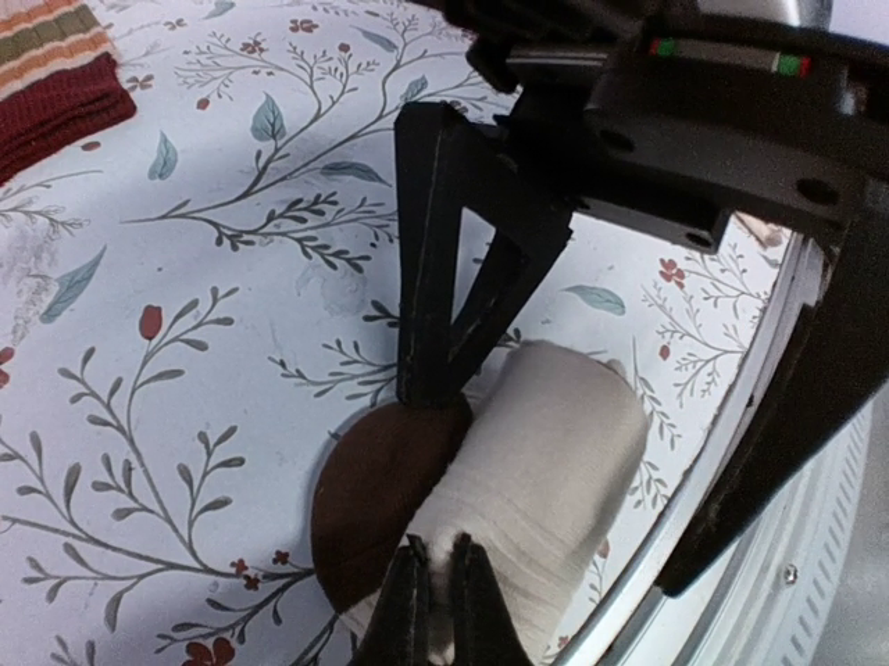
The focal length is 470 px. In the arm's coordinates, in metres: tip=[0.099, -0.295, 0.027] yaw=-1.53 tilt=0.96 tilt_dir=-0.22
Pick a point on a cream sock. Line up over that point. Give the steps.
Cream sock: pixel (538, 479)
Going straight down, the gripper lands at: (441, 566)
Gap right in the picture ≈ 0.017 m
Gap up in the picture ≈ 0.018 m
Picture right, in the arm's axes = (cos(yaw), sin(yaw)) = (cos(-1.53), sin(-1.53)) = (0.041, -0.999)
Picture up, in the arm's axes = (-sin(yaw), cos(yaw)) = (0.999, 0.041)
Move = gap right * picture right + gap up * picture up = 0.017 * (0.041, -0.999) + 0.018 * (0.999, 0.041) = (0.019, -0.016) m
Target = tip + move = (0.099, -0.295) + (0.019, -0.016) = (0.118, -0.311) m
Length of the move = sqrt(0.019^2 + (-0.016)^2) = 0.025 m
Lined up to begin with (within 0.02 m)? 0.025 >= 0.02, so no
